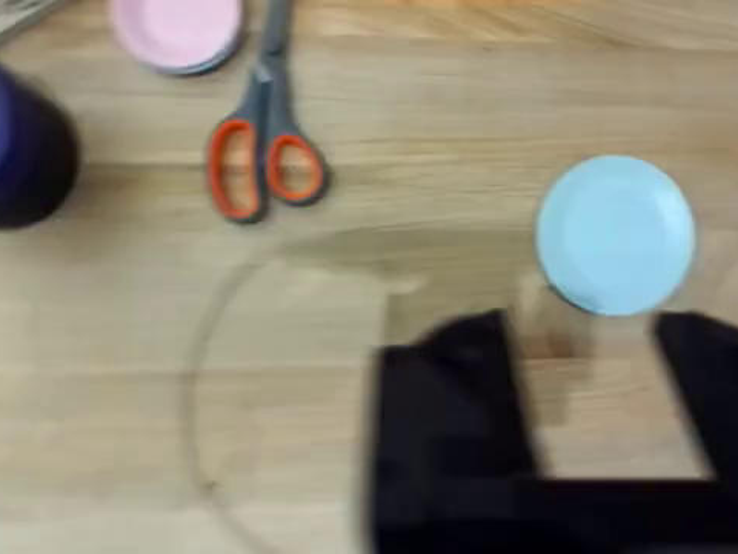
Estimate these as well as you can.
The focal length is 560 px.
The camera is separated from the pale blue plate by 0.403 m.
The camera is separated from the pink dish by 0.372 m.
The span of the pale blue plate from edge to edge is 0.117 m.
